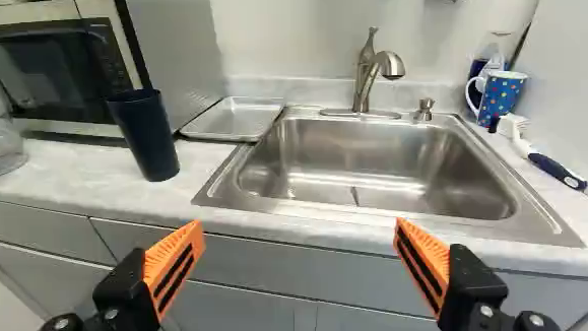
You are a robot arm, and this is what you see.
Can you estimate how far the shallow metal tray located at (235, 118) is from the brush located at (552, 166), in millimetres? Roughly 792 mm in a straight line.
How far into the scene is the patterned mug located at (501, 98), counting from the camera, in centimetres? 63.2 cm.
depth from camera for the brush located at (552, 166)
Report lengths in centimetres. That's 48.0 cm.
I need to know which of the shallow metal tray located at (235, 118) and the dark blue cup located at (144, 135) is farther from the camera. The shallow metal tray, it's more distant.
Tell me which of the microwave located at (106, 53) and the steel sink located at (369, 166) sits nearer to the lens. It's the microwave.
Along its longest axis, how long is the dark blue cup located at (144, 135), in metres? I make the dark blue cup located at (144, 135) about 0.181 m.
